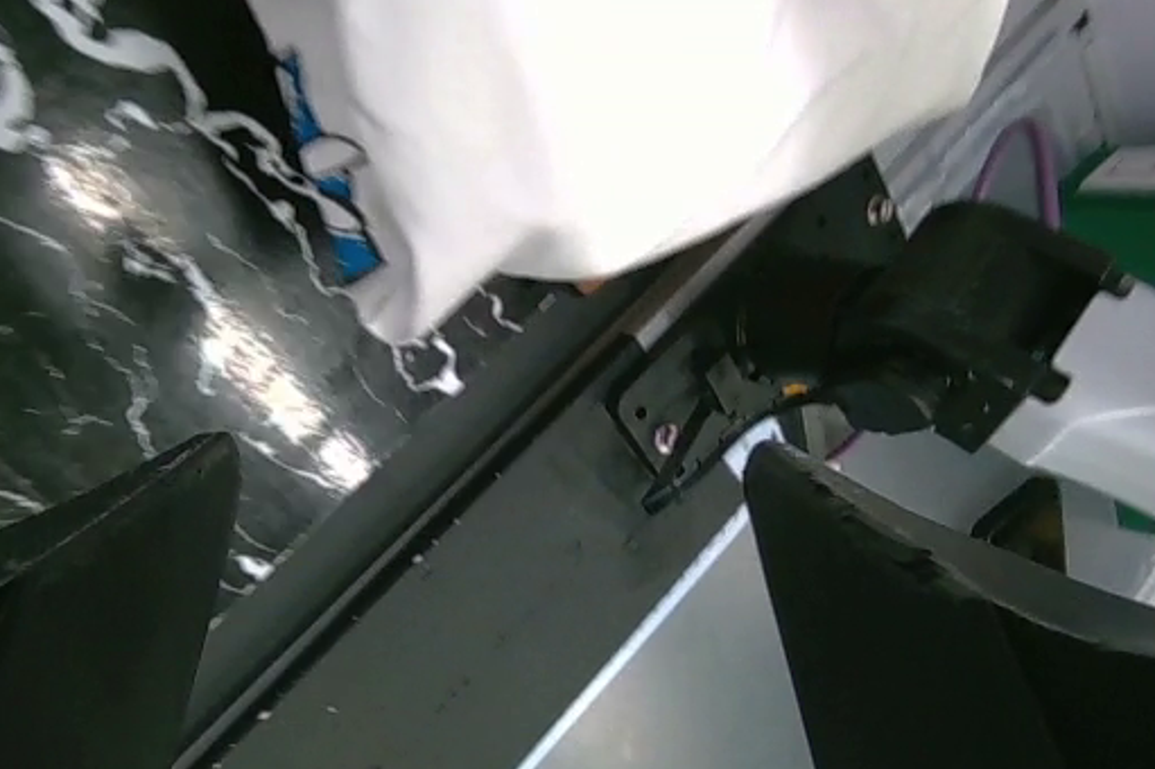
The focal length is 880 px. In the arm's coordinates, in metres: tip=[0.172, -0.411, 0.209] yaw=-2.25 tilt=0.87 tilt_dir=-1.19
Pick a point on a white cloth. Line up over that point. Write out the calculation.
White cloth: pixel (600, 28)
Where the gripper would land: (225, 337)
Gap right in the image ~ 0.058 m
Gap up in the image ~ 0.088 m
Image right, in the arm's axes = (cos(yaw), sin(yaw)) = (cos(-2.25), sin(-2.25)) = (-0.628, -0.778)
Image up, in the arm's axes = (-sin(yaw), cos(yaw)) = (0.778, -0.628)
Move = gap right * image right + gap up * image up = 0.058 * (-0.628, -0.778) + 0.088 * (0.778, -0.628) = (0.032, -0.100) m
Target = tip + move = (0.172, -0.411) + (0.032, -0.100) = (0.204, -0.511) m
Length of the move = sqrt(0.032**2 + (-0.100)**2) = 0.105 m
Lined up already (within 0.02 m)? 0.105 >= 0.02, so no
